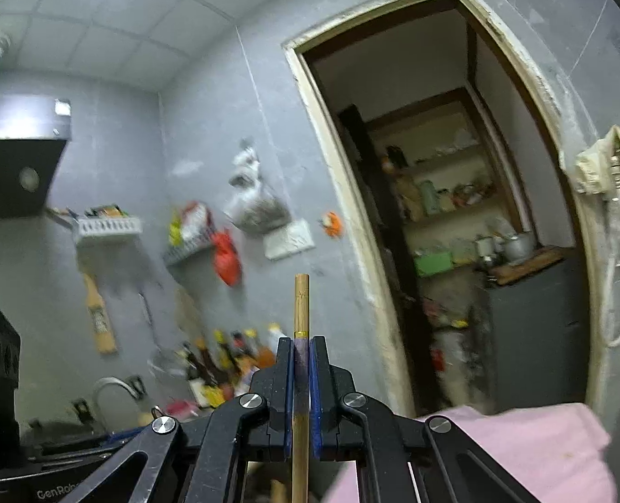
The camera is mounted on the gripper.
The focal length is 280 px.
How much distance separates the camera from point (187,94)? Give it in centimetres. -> 111.5 centimetres
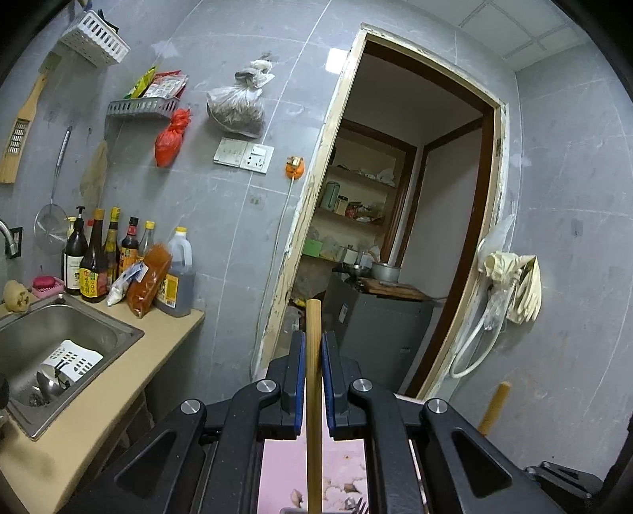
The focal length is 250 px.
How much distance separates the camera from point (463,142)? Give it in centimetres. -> 128.8 centimetres
